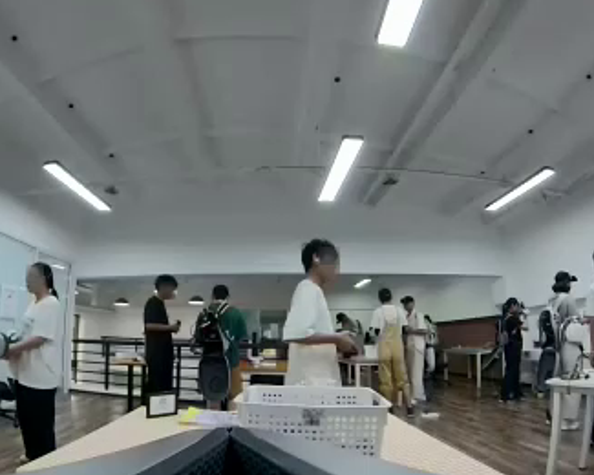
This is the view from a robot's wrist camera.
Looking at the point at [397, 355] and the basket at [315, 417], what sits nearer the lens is the basket at [315, 417].
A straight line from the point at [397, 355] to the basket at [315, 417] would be 10.6 feet long.
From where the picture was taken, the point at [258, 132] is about 11.6 feet away.
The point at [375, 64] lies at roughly 8.7 feet from the camera.
